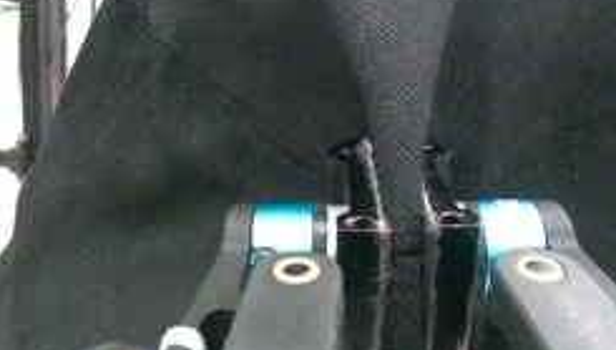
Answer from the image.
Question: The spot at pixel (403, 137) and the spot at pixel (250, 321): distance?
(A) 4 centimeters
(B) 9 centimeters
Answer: A

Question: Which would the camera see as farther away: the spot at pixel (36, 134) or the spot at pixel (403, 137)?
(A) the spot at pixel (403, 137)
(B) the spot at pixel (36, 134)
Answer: B

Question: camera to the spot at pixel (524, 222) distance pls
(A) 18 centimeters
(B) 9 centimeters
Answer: B

